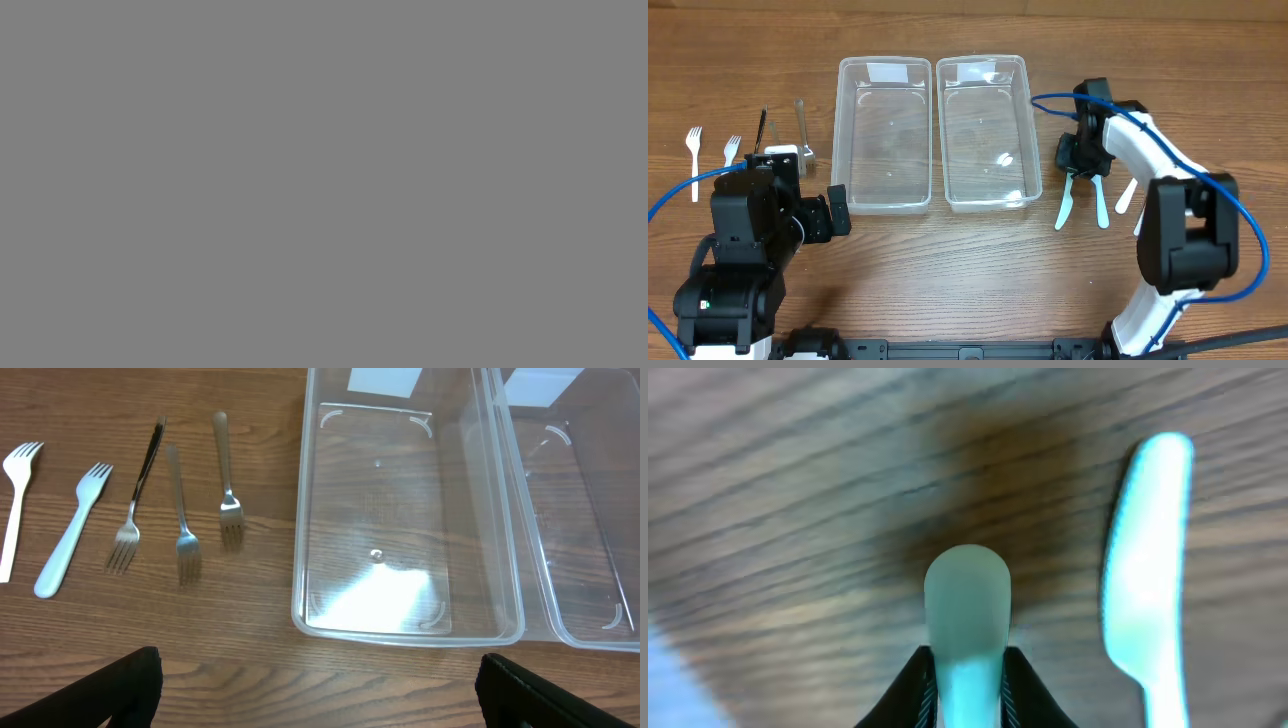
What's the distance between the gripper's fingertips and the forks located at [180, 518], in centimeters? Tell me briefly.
roughly 31.2 cm
